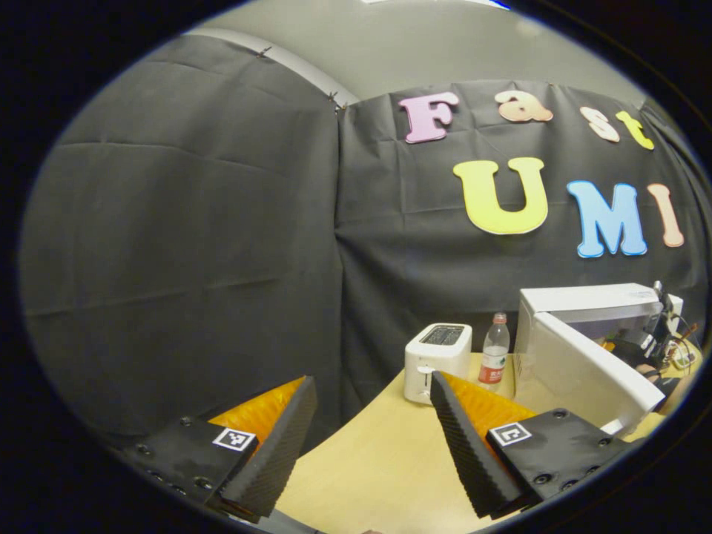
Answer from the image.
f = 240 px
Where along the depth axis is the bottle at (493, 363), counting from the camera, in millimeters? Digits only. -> 464
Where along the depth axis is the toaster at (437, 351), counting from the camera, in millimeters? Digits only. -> 454
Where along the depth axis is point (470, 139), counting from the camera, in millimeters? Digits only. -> 761
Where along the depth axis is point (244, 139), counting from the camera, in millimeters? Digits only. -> 633
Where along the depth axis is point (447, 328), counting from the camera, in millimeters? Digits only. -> 590
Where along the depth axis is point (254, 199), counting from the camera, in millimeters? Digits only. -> 670
